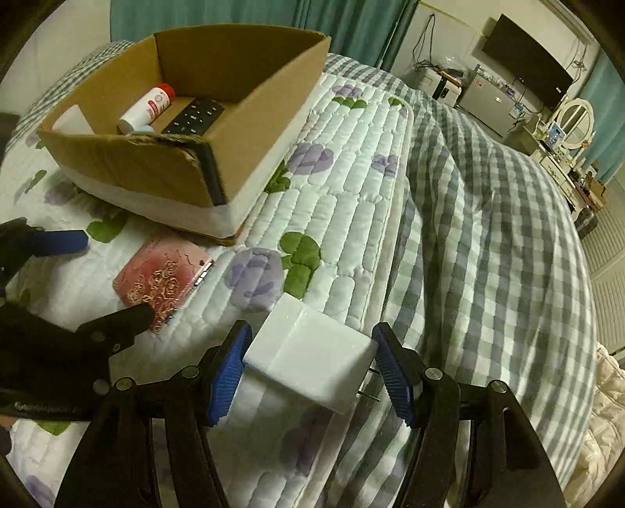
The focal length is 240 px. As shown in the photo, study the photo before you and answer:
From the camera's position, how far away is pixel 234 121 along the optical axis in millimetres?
91

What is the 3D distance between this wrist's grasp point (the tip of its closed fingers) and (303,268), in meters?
0.041

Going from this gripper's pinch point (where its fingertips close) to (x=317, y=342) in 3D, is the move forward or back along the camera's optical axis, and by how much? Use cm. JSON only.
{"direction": "back", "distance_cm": 2.8}

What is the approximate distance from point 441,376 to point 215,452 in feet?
0.409

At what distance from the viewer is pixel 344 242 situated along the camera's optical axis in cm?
16.1

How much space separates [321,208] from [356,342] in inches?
4.21

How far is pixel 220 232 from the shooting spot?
0.152 m

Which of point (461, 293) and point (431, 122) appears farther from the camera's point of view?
point (431, 122)

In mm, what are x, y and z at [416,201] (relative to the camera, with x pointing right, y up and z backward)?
(89, 52, -186)

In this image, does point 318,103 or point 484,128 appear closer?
point 318,103

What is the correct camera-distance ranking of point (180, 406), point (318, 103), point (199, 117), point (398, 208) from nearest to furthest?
point (180, 406) → point (398, 208) → point (199, 117) → point (318, 103)

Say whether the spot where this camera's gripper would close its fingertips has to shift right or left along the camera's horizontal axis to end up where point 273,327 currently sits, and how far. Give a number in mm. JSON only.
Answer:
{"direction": "left", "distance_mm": 18}

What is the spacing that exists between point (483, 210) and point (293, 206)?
15.6 centimetres

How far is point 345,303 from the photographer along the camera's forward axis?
0.141m

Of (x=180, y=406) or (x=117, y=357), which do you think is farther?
(x=117, y=357)

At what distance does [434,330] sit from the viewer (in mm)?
125

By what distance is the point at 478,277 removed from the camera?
12.9 centimetres

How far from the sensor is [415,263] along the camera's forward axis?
15.1cm

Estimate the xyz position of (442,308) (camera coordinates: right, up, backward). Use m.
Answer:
(0.077, -0.027, -0.126)

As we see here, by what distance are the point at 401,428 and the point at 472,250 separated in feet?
0.399

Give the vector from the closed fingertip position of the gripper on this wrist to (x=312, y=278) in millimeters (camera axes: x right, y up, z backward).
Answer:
(-1, 26, -21)

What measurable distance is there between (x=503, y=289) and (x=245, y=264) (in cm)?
17.5

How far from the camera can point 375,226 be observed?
167 mm

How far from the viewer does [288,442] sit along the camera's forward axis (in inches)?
3.92

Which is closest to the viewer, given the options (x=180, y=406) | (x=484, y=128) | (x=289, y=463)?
(x=180, y=406)

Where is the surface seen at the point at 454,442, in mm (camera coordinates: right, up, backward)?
(35, -45, -39)

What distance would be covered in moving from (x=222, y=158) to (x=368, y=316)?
4.49 inches
